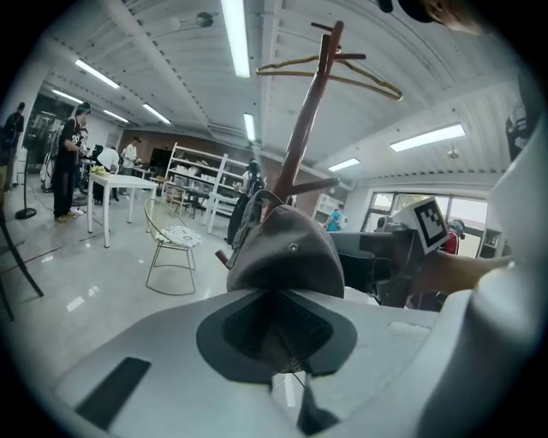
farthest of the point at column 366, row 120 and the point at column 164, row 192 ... point at column 164, row 192
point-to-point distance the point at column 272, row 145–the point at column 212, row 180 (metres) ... 2.4
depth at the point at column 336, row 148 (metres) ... 3.0
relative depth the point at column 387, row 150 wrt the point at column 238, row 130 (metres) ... -1.4
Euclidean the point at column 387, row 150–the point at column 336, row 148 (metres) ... 1.3
